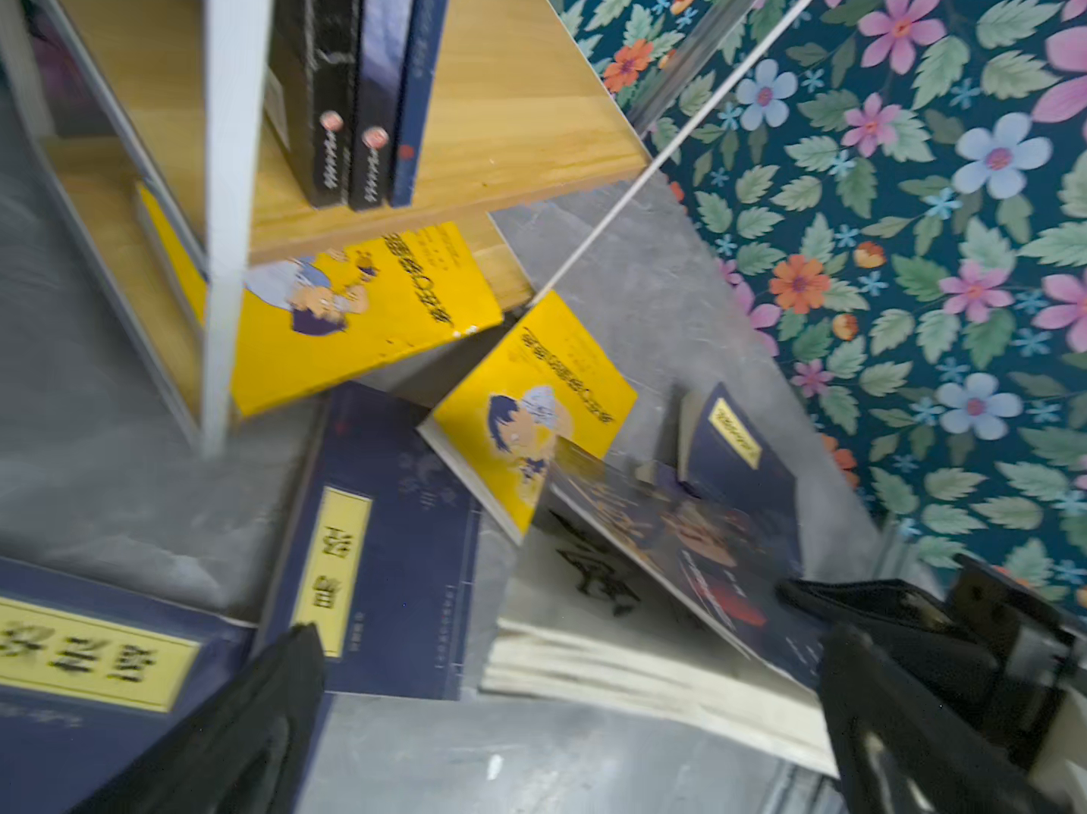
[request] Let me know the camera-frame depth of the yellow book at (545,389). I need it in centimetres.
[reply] 46.9 cm
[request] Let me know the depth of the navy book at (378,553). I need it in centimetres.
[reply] 33.8 cm
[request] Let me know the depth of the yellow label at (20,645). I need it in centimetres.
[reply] 23.2 cm
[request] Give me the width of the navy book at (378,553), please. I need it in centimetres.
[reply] 12.7 cm
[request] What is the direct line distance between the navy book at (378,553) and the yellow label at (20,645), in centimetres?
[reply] 16.3 cm
